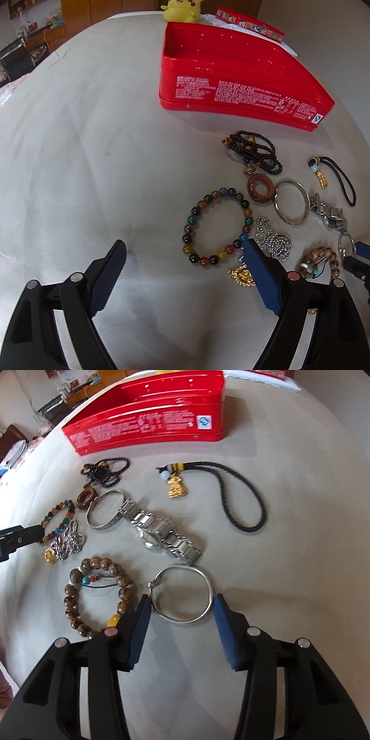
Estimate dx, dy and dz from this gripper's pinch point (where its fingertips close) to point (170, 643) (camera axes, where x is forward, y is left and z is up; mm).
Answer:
(-13, 10, -26)

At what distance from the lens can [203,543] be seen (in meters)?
0.140

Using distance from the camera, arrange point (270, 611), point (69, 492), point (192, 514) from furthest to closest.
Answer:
point (69, 492)
point (192, 514)
point (270, 611)

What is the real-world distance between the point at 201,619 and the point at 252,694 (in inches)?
3.21

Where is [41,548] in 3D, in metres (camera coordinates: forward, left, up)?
(0.166, 0.181, 0.008)

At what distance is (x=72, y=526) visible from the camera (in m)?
0.168

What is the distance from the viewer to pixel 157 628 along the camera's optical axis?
121 millimetres

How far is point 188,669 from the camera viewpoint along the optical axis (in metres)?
0.107

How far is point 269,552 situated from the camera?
13.0 cm

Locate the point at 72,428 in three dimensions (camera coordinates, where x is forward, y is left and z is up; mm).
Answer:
(169, 168, 190)

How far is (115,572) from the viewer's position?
0.131 meters

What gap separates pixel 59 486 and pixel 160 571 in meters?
0.225

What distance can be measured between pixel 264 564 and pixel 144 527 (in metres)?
0.103

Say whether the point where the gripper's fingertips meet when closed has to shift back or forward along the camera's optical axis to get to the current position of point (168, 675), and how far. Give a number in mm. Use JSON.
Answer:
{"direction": "back", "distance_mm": 22}

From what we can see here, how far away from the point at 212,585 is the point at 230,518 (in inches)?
2.24

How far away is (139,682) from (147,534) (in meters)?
0.123

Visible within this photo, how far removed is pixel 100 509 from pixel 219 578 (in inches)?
5.59

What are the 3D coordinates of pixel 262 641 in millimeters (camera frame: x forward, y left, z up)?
(66, -35, -38)

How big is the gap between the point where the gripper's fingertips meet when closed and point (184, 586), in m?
0.014

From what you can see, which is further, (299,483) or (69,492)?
(69,492)

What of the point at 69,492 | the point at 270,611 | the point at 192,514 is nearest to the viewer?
the point at 270,611

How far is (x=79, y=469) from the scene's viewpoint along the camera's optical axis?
211mm

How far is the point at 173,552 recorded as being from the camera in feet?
0.450

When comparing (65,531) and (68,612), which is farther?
(65,531)

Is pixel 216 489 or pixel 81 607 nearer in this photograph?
pixel 81 607

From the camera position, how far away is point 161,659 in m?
0.112

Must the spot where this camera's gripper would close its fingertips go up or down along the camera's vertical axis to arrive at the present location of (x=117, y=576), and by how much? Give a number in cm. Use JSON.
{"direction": "up", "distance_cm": 2.1}
